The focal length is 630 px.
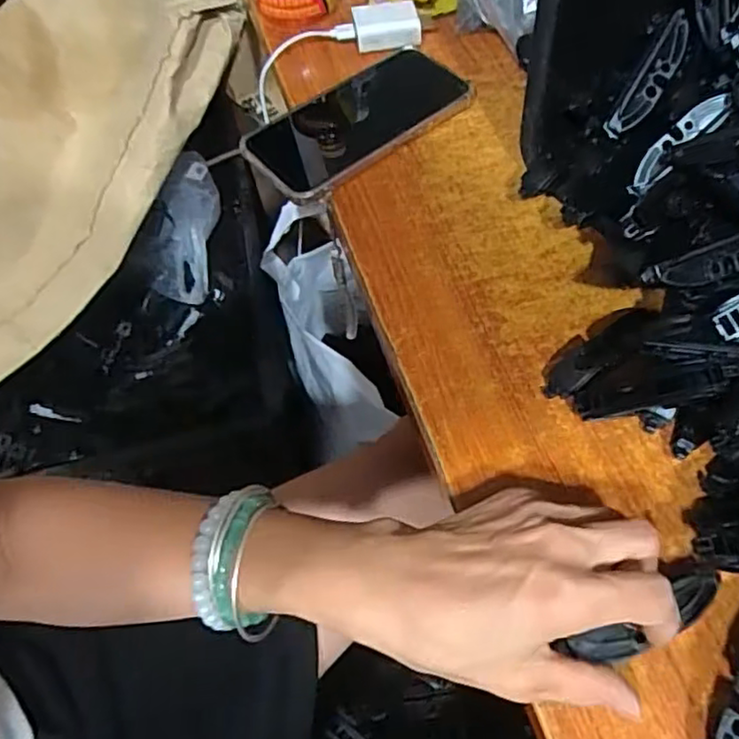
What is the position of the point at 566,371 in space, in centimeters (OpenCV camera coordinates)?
(11.0, 0.0, 34.2)

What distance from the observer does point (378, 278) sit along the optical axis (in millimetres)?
396

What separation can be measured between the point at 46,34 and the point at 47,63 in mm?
31

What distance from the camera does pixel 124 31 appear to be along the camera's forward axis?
717 millimetres

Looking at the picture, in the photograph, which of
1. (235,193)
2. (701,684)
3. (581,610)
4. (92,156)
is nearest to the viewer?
(581,610)

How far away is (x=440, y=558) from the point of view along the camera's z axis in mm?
261

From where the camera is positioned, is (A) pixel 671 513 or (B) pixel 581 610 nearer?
(B) pixel 581 610

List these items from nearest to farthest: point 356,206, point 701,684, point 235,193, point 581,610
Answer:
1. point 581,610
2. point 701,684
3. point 356,206
4. point 235,193

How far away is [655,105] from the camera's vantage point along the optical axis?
345mm

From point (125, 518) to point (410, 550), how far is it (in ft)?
0.448

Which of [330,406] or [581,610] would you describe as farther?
[330,406]

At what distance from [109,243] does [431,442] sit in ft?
1.711

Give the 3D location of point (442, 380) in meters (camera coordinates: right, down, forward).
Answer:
(0.043, 0.005, 0.359)

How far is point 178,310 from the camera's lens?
31.91 inches

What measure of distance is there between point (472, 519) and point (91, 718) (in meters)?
0.247

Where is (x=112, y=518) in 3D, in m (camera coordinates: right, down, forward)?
(-0.116, 0.066, 0.312)

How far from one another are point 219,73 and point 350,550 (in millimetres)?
578

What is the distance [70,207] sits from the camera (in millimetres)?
735

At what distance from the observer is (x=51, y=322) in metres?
0.725

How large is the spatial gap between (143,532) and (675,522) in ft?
0.832

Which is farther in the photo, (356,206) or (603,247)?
(356,206)

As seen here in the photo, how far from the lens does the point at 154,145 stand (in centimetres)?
66.0

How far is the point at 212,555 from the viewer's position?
293 millimetres
